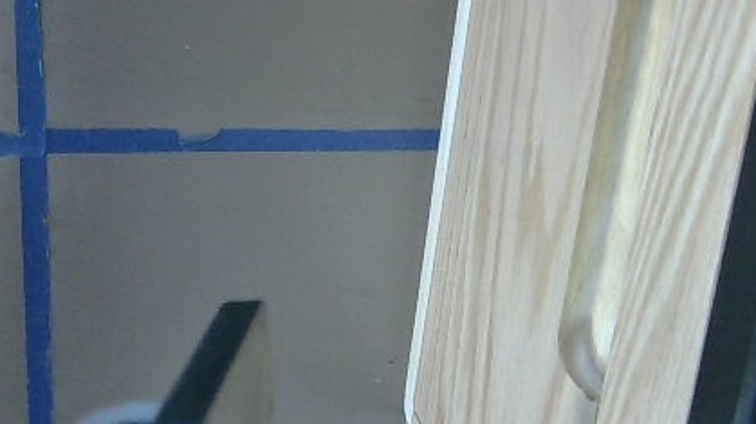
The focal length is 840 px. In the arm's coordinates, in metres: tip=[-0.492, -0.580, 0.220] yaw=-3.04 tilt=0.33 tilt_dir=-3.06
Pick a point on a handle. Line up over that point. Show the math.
Handle: at (608, 221)
Spot straight below the gripper: (335, 111)
Error right in the picture ≈ 0.061 m
Error up in the picture ≈ -0.014 m
Picture right, in the arm's axes = (cos(yaw), sin(yaw)) = (cos(-3.04), sin(-3.04)) = (-0.995, -0.101)
Picture up, in the arm's axes = (-sin(yaw), cos(yaw)) = (0.101, -0.995)
Move = error right * picture right + error up * picture up = 0.061 * (-0.995, -0.101) + (-0.014) * (0.101, -0.995) = (-0.062, 0.008) m
Goal = tip + move = (-0.492, -0.580) + (-0.062, 0.008) = (-0.554, -0.572) m
Distance to move = sqrt((-0.062)^2 + 0.008^2) = 0.063 m
Lined up before the move (within 0.02 m)? 0.063 >= 0.02, so no
